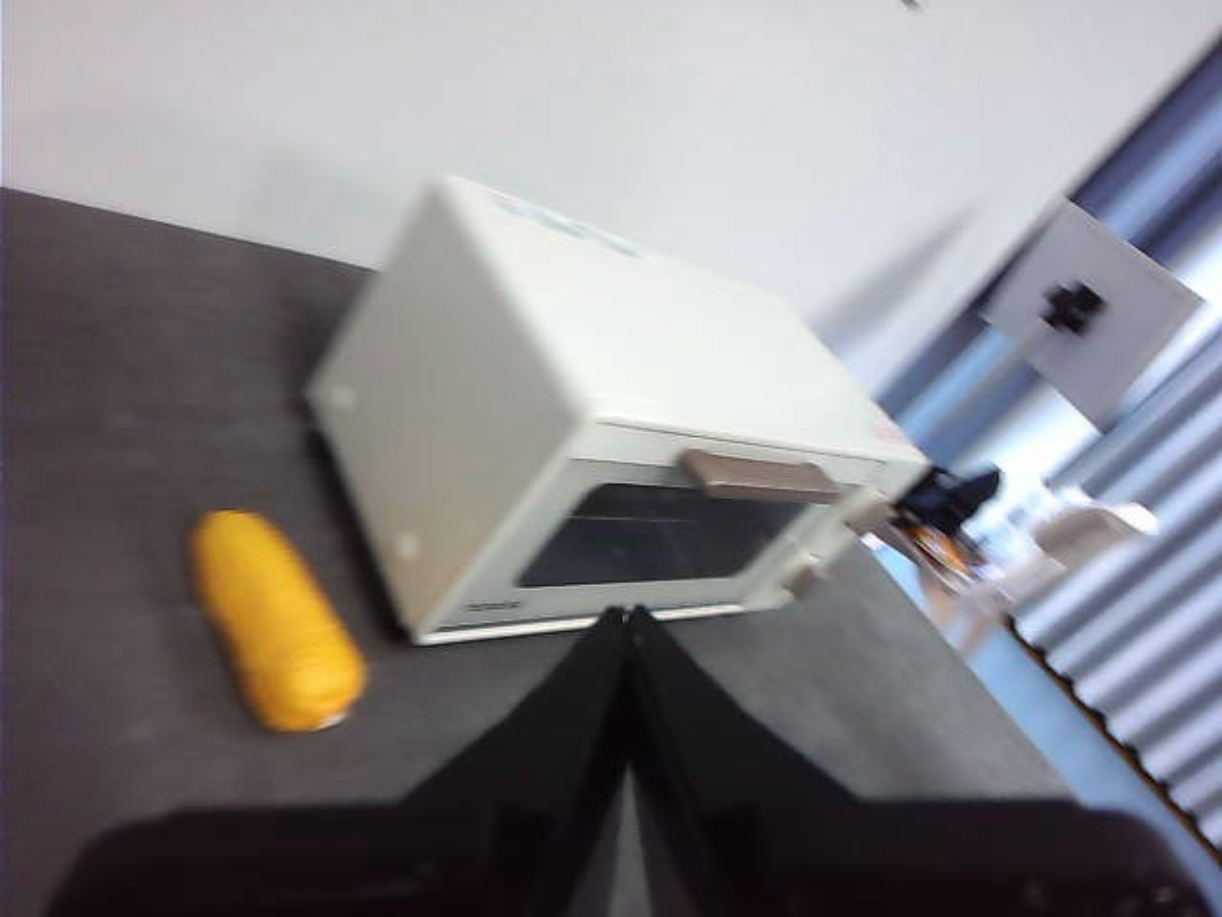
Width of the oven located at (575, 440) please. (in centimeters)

roughly 28 cm

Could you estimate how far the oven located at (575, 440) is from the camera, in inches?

roughly 16 in

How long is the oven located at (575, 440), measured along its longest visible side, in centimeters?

roughly 41 cm

